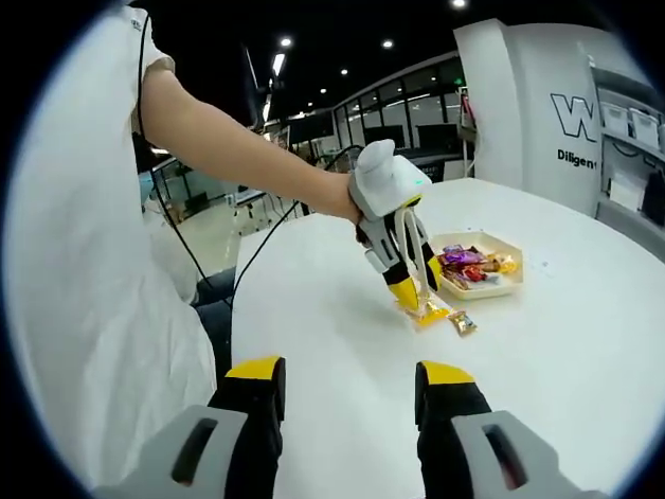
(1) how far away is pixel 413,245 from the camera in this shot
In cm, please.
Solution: 27.8 centimeters.
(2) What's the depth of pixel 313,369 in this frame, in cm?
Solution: 25.9 centimeters.
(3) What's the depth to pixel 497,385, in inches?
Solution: 6.6 inches.
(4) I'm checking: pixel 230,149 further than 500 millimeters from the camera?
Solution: No.
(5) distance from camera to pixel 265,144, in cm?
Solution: 25.4 centimeters.
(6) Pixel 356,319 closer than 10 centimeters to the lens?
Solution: No.
